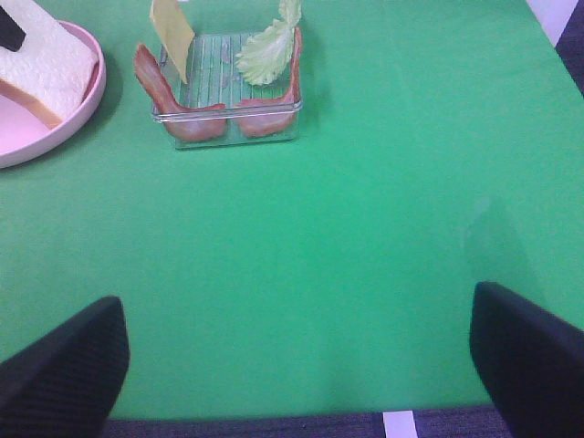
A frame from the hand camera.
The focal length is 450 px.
Where would you grab the bacon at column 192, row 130, its left or right side, to pull it in toward the middle of the image?
A. right
B. left
Answer:
A.
To shove the bacon toward the middle of the image, which side of it do you press on, left or right?
A. left
B. right
Answer:
A.
